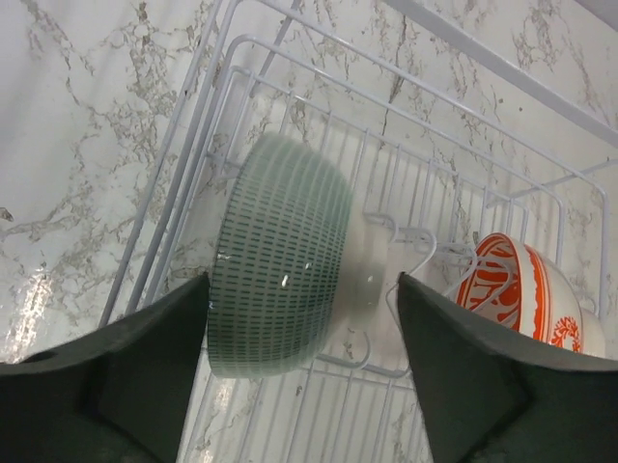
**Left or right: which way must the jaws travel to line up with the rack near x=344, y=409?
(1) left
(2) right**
(2) right

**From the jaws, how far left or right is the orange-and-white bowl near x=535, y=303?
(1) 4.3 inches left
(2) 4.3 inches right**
(2) 4.3 inches right

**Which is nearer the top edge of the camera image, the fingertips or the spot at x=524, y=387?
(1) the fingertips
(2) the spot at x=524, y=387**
(1) the fingertips

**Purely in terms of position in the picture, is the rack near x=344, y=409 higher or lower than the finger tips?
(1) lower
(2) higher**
(1) lower

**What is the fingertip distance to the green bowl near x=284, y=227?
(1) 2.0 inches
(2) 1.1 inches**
(2) 1.1 inches

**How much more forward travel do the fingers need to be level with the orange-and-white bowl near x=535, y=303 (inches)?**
0.3 inches

